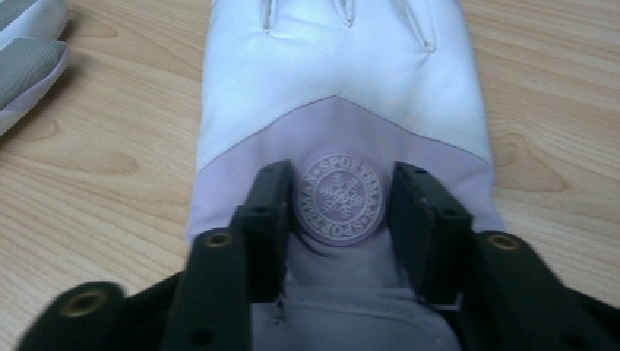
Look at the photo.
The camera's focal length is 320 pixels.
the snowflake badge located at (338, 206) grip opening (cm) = 2.5
